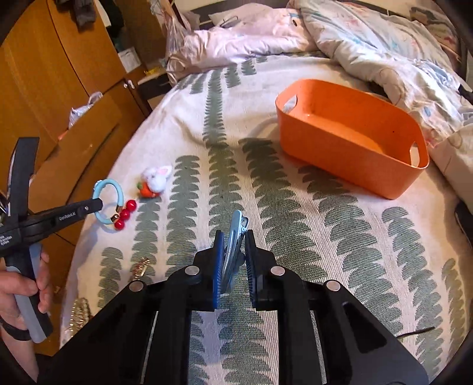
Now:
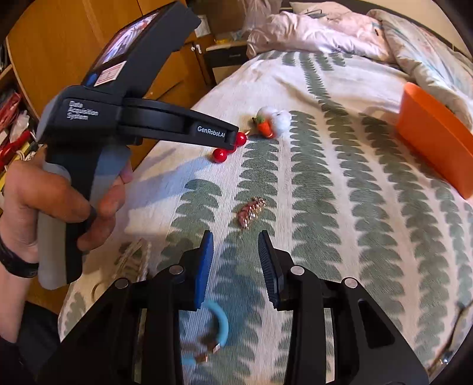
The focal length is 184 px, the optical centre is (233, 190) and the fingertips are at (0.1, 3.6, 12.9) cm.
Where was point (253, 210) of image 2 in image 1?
[141, 268]
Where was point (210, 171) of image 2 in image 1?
[116, 238]
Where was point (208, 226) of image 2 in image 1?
[117, 284]
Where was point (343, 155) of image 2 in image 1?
[216, 198]
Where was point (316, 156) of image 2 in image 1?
[189, 207]
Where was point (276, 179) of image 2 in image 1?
[156, 239]
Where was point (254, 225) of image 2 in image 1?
[143, 280]
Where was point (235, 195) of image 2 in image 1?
[131, 257]
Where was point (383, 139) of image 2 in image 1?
[269, 162]
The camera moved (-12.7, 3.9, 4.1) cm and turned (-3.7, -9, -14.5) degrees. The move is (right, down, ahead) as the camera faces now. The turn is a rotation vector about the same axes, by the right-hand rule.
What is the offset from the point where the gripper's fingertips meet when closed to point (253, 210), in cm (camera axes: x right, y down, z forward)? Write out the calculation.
In image 1: (141, 268)
Lens distortion: too large to triangulate
Depth by eye ~ 18.4 cm
Right of the camera = (x - centre x) * depth / focal length = (253 - 233) * 18.4 / 184 = 2.0 cm
Down from the camera = (y - centre y) * depth / focal length = (210 - 190) * 18.4 / 184 = 2.0 cm
Offset = (right, down, depth) - fingertips = (2.0, 2.0, 18.4) - (0.1, 3.6, 12.9) = (1.9, -1.6, 5.5) cm
Would closing now pinch that exact spot? no
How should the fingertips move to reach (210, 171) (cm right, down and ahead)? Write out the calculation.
In image 1: (116, 238)
Lens distortion: too large to triangulate
Depth by eye ~ 22.5 cm
Right of the camera = (x - centre x) * depth / focal length = (210 - 233) * 22.5 / 184 = -2.8 cm
Down from the camera = (y - centre y) * depth / focal length = (171 - 190) * 22.5 / 184 = -2.3 cm
Offset = (right, down, depth) - fingertips = (-2.8, -2.3, 22.5) - (0.1, 3.6, 12.9) = (-2.9, -5.9, 9.6) cm
Would closing now pinch that exact spot? no
